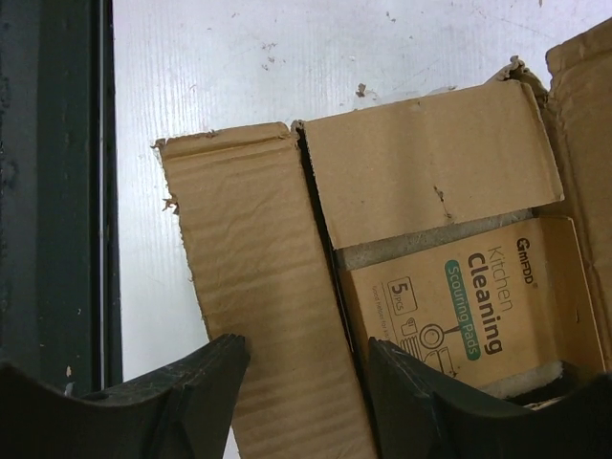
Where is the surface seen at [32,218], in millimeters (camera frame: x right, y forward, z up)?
(-192, 263, 7)

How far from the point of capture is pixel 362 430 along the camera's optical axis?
0.15 metres

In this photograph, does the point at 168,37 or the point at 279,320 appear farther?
the point at 168,37

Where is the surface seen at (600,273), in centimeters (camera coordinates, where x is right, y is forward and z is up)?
(12.3, 15.5, -1.9)

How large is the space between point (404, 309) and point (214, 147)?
0.10 m

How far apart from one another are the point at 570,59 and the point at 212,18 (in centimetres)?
22.8

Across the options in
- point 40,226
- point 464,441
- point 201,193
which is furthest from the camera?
point 40,226

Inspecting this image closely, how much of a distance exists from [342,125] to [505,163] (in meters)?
0.07

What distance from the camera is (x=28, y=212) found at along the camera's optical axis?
0.26 meters

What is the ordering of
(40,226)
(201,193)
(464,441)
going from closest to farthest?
(464,441), (201,193), (40,226)

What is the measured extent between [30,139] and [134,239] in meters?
0.10

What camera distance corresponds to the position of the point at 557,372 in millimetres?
174

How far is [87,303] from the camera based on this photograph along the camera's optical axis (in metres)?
0.27

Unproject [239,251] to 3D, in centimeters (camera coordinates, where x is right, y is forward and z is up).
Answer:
(-2.5, 14.4, -0.9)

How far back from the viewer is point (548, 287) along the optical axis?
0.17m

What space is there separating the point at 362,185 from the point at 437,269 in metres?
0.05

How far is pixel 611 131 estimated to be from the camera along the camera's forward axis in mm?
144

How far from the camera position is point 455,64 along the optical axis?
288 mm

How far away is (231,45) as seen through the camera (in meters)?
0.27

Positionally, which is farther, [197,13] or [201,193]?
[197,13]

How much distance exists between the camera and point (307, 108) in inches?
10.98

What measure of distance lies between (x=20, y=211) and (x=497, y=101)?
304 mm

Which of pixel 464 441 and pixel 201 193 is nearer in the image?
pixel 464 441
